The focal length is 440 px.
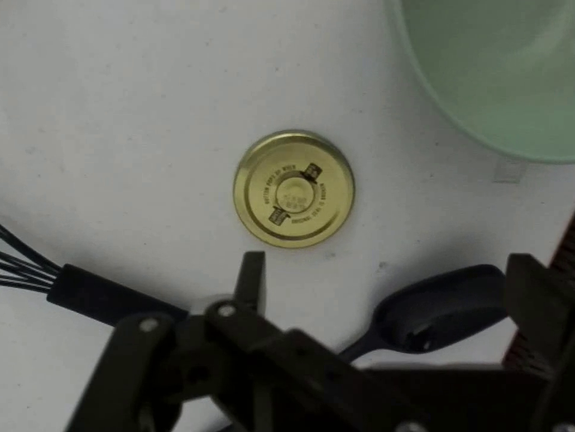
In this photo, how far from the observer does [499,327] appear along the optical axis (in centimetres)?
29.1

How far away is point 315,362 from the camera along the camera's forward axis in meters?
0.088

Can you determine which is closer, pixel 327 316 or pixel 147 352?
pixel 147 352

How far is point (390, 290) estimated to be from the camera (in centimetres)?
27.3

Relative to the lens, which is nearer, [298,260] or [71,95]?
[71,95]

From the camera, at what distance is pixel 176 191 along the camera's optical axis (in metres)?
0.240

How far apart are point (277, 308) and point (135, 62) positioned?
0.158 m

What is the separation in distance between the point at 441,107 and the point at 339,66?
7.5 cm

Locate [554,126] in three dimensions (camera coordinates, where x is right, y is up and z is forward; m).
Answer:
(0.114, 0.038, 0.183)

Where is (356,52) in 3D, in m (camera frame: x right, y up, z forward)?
(0.035, 0.082, 0.219)

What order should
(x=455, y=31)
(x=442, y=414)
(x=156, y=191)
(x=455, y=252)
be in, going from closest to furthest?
1. (x=442, y=414)
2. (x=455, y=31)
3. (x=156, y=191)
4. (x=455, y=252)

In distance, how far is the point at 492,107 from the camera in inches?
7.76

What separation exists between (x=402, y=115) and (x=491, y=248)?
0.104 metres

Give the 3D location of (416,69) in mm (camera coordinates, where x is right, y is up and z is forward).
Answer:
(45, 51, 153)

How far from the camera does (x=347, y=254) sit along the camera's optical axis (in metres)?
0.262

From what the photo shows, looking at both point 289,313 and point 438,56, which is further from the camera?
point 289,313

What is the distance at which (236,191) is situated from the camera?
0.781 feet

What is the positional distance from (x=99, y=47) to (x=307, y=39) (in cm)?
9.9

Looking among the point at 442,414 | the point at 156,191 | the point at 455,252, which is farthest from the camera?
the point at 455,252

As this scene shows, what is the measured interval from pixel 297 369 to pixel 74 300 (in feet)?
0.600

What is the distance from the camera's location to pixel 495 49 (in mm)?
212

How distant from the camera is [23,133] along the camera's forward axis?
0.733ft

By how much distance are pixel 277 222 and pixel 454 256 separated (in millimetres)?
113
